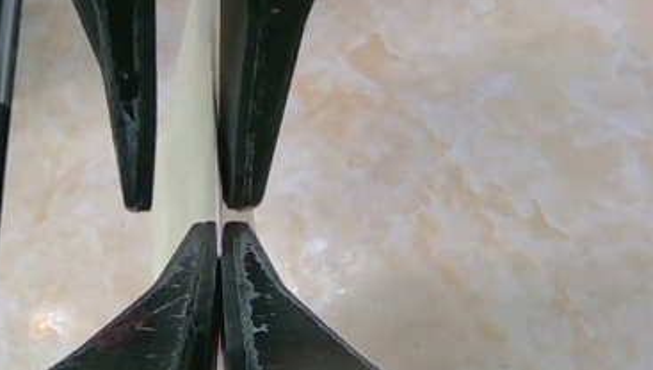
**Tell me the distance from the viewpoint to the table at column 646, row 148. Answer in a sentence.**
The table at column 646, row 148 sits about 43.2 cm away.

**Checking: how far is the point at column 4, row 235 from my camera right now? Answer in a sentence.**
It's 44.8 cm away.

**Tell which is farther away: the point at column 64, row 308 or the point at column 244, row 31. Answer in a sentence.**
I'd go with the point at column 64, row 308.

**Which one is more in the foreground, the point at column 312, row 57 or the point at column 56, row 310? Answer in a sentence.**
That would be the point at column 56, row 310.

**If I'm looking through this camera, how far away is the point at column 322, row 201? Answer in a sentence.**
It's 43.6 cm away.

**Estimate the real-world distance between the table at column 646, row 148 and the point at column 56, row 310. Tell me briefly.**
33.3 cm or so.

